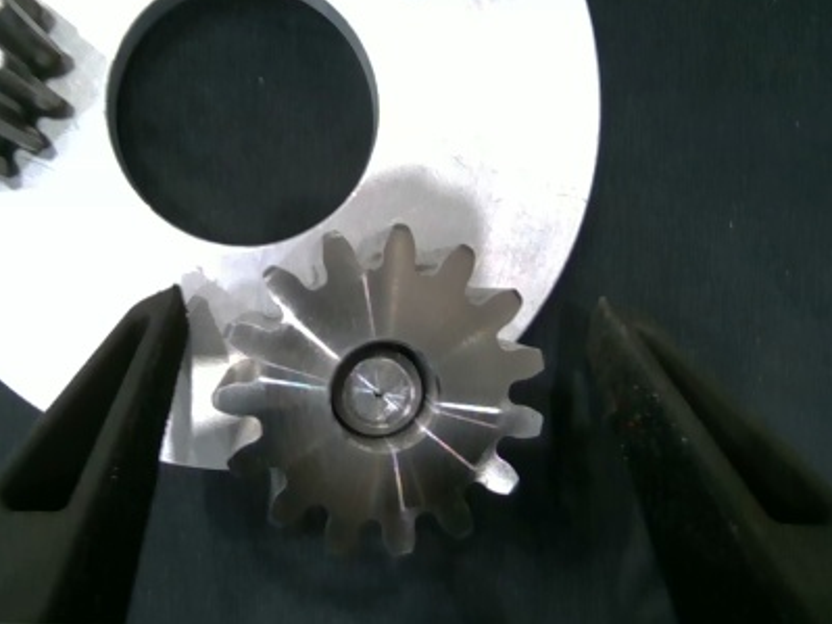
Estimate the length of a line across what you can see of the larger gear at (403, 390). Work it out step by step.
True size ≈ 4.6 cm
Opposite edges: (217, 390), (507, 390)
Size in the image = 507 - 217 = 290 px
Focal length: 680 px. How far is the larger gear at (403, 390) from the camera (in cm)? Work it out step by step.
Depth = focal length × true size / size in the image = 680 × 4.6 / 290 = 10.8 cm
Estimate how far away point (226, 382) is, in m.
0.109
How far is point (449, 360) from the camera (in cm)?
10.6
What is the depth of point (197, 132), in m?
0.130
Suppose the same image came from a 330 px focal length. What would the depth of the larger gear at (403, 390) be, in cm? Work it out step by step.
Depth = focal length × true size / size in the image = 330 × 4.6 / 290 = 5.2 cm
